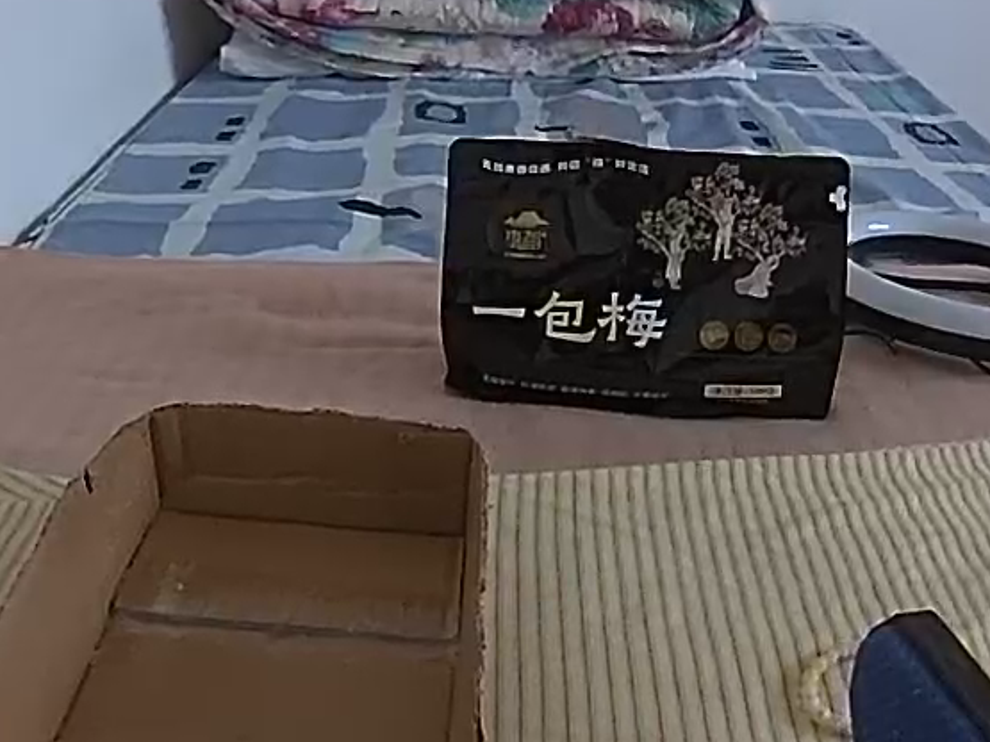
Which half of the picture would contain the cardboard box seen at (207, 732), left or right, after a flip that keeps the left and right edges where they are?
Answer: Left
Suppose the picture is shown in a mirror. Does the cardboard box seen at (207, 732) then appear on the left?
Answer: No
